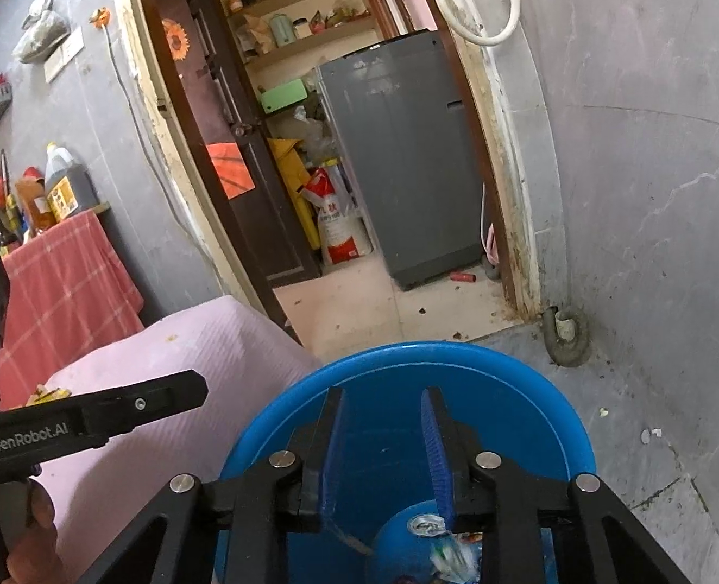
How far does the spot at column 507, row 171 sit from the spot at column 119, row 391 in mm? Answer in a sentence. My estimate is 776 millimeters.
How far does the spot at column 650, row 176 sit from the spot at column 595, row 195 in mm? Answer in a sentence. My estimate is 184 millimeters.
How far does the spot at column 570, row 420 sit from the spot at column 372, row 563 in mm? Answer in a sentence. My estimate is 341 millimeters.
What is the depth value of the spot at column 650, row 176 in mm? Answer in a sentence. The spot at column 650, row 176 sits about 342 millimeters away.
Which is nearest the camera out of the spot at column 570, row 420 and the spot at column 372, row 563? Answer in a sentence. The spot at column 570, row 420 is closer to the camera.
